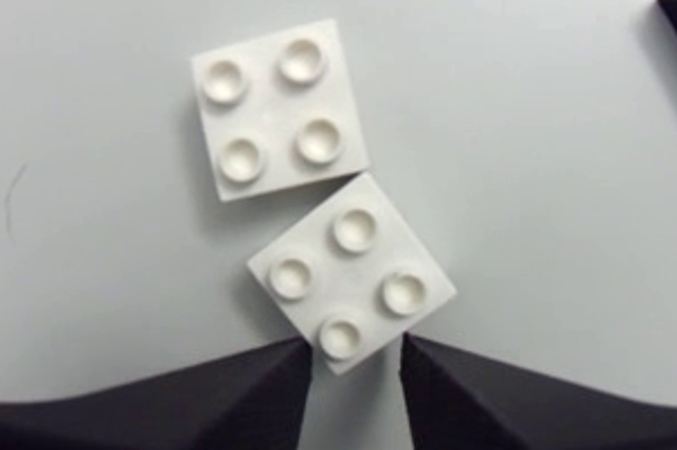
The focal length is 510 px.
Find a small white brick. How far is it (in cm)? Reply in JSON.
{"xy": [354, 280], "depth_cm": 10.5}
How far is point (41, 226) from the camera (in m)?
0.124
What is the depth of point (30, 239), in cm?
12.5
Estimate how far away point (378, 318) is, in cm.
10.6
